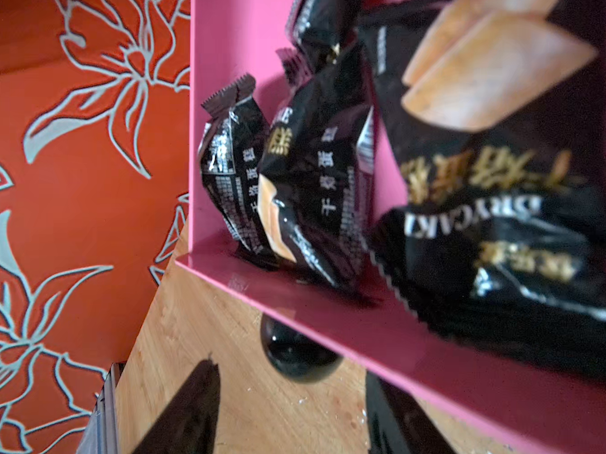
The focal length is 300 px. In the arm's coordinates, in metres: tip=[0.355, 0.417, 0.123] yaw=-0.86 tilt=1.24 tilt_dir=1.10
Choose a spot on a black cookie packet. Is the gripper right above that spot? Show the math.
Black cookie packet: at (485, 57)
Where the gripper would land: (446, 397)
Error right in the picture ≈ 0.079 m
Error up in the picture ≈ 0.039 m
Picture right, in the arm's axes = (cos(yaw), sin(yaw)) = (cos(-0.86), sin(-0.86)) = (0.652, -0.758)
Picture up, in the arm's axes = (-sin(yaw), cos(yaw)) = (0.758, 0.652)
Move = error right × picture right + error up × picture up = 0.079 × (0.652, -0.758) + 0.039 × (0.758, 0.652) = (0.081, -0.034) m
New position = tip + move = (0.355, 0.417) + (0.081, -0.034) = (0.436, 0.383) m
Length of the move = √(0.081² + (-0.034)²) = 0.088 m
Lined up (within 0.02 m)? 0.088 ≥ 0.02, so no
